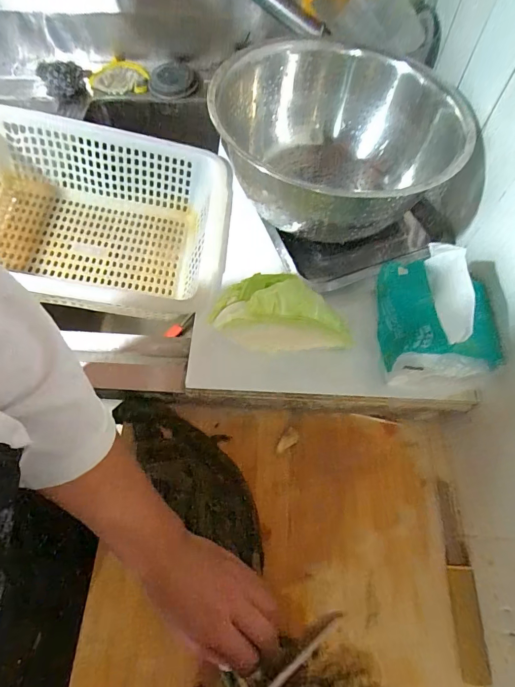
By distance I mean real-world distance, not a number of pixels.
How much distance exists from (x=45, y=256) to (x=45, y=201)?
0.093m

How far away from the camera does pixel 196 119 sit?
71.2 cm

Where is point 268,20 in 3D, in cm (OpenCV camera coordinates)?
(1.6, -48.6, 59.2)

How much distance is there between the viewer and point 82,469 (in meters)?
0.299

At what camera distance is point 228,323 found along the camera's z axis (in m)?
0.368

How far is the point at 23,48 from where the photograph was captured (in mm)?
709

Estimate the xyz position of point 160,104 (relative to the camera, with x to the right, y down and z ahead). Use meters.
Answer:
(-0.171, -0.422, 0.694)

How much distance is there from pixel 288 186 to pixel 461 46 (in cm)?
32.0

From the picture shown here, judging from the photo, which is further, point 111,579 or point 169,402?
point 169,402

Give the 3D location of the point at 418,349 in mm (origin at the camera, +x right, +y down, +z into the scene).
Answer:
(145, 6, 354)

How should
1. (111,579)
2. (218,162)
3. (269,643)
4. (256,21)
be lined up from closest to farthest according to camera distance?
(269,643)
(111,579)
(218,162)
(256,21)

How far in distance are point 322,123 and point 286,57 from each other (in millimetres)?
85

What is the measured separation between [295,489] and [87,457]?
239mm

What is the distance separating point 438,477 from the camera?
450 millimetres

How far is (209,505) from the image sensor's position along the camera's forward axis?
42.4 cm

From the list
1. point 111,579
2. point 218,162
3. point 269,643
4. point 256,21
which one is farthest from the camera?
point 256,21

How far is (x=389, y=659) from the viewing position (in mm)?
375

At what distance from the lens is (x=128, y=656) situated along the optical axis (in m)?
0.373

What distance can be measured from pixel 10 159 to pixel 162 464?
1.516 ft

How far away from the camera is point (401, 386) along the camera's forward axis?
39.5 centimetres

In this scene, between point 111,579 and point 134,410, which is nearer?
point 111,579

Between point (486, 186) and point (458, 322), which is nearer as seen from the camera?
point (458, 322)

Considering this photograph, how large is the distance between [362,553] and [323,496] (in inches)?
2.67
